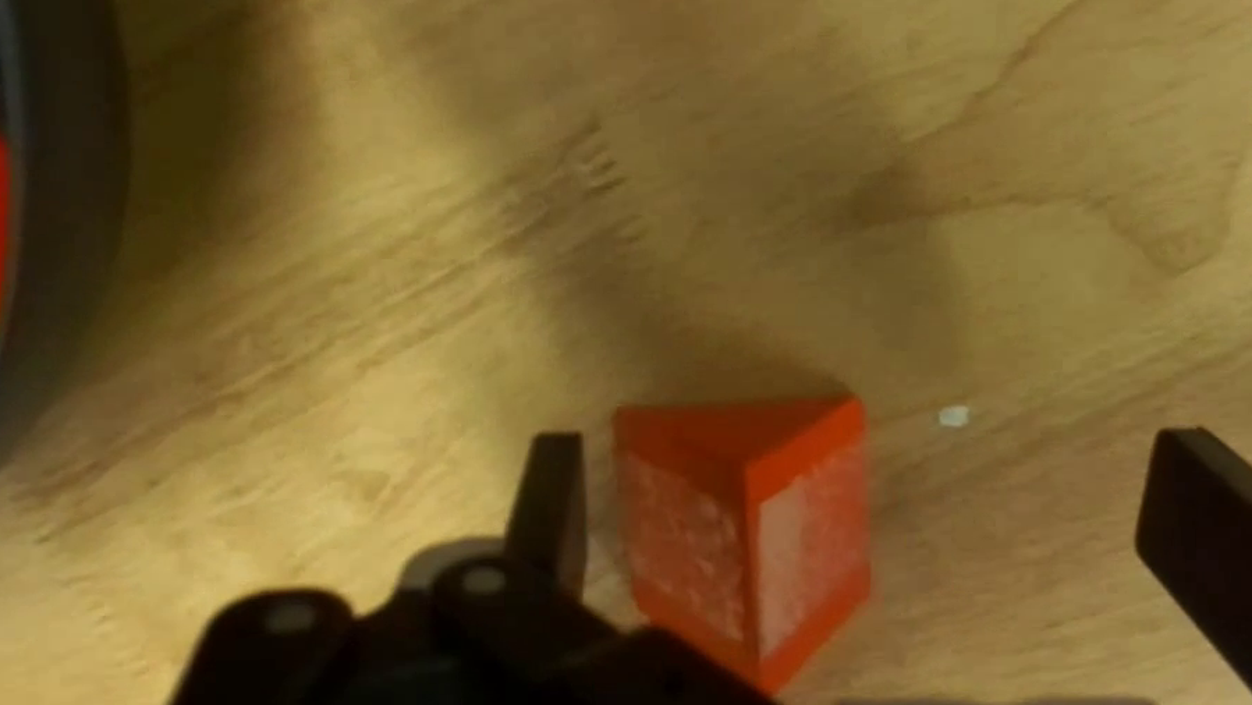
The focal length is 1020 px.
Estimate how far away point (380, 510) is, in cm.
20.4
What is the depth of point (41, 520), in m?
0.21
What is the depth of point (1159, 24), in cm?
17.9
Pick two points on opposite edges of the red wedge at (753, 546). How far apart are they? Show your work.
Real span ≈ 4.7 cm
Endpoints: (623, 554), (869, 539)
Span in the image = √((869 - 623)² + (554 - 539)²) = 246 px
